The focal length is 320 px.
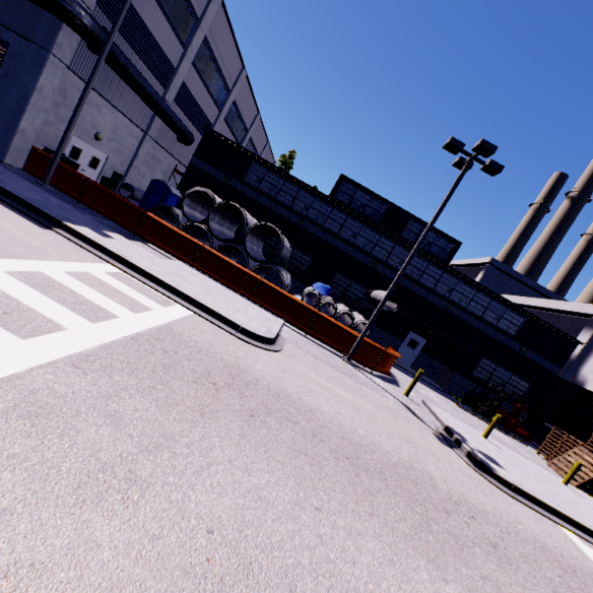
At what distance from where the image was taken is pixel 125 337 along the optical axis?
585 centimetres

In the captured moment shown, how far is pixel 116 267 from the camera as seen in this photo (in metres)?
9.41

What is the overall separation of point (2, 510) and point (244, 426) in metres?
3.21

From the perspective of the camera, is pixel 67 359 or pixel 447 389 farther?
pixel 447 389

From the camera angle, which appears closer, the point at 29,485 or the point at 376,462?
the point at 29,485

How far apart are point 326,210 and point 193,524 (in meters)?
22.0

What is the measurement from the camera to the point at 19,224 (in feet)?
27.6

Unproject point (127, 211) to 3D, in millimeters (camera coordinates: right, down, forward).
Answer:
(-7696, -3843, 14755)

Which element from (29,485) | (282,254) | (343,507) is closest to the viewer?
(29,485)

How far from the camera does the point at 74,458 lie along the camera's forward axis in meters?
3.08

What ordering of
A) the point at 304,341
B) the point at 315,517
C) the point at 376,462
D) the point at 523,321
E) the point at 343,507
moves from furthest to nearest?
the point at 523,321, the point at 304,341, the point at 376,462, the point at 343,507, the point at 315,517

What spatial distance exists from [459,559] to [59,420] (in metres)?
6.01

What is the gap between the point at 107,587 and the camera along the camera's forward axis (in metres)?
2.27

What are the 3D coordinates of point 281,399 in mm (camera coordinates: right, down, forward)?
(-324, 2261, 7042)

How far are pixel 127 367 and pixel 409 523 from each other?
17.0ft

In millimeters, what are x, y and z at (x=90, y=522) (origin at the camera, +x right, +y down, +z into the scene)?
(-1711, 1881, 2617)

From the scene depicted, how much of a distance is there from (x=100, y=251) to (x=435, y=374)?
2419cm

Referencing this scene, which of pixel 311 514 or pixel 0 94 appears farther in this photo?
pixel 0 94

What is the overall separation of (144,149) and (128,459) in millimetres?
23727

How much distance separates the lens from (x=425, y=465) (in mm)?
8038

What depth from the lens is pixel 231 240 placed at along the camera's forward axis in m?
16.3

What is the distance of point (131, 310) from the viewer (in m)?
7.16

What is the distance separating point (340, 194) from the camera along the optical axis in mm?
26019
